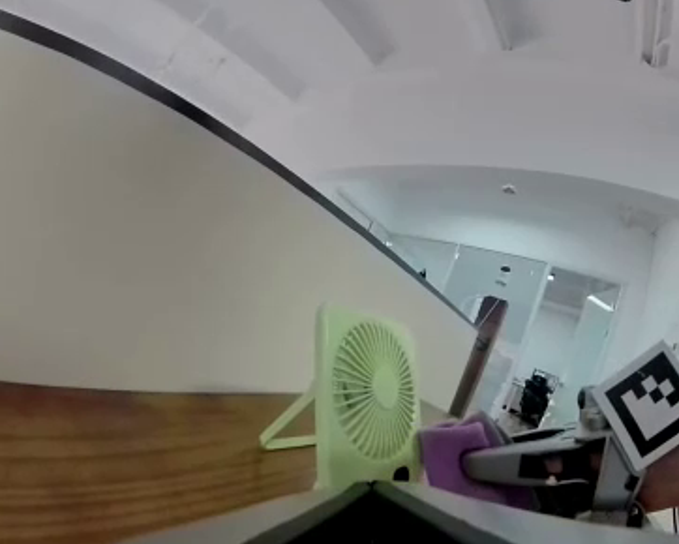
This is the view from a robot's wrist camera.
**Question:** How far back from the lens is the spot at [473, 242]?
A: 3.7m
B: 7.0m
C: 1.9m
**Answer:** A

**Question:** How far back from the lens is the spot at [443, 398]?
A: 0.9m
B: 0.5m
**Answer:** A

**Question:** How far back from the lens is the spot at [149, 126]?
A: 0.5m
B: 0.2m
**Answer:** B

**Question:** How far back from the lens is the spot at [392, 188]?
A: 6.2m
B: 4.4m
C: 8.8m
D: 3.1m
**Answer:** B

